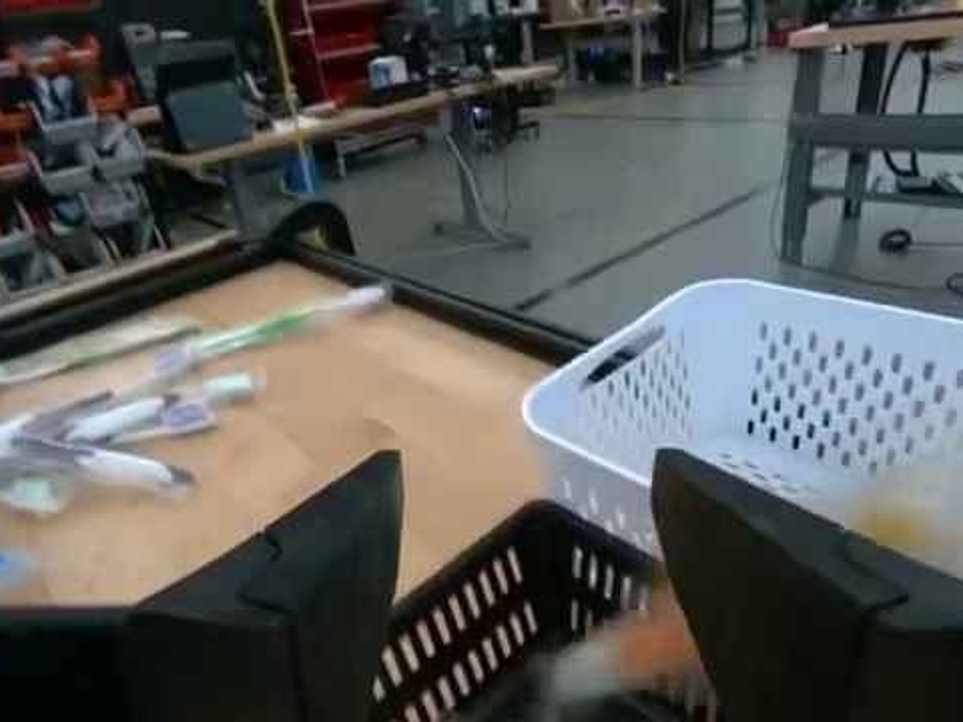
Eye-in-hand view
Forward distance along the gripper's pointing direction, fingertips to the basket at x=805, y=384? Around 18.0 centimetres forward.
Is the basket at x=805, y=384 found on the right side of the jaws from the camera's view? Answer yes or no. Yes.
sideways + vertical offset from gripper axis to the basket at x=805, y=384 Move 14.7 centimetres right and 5.7 centimetres down.
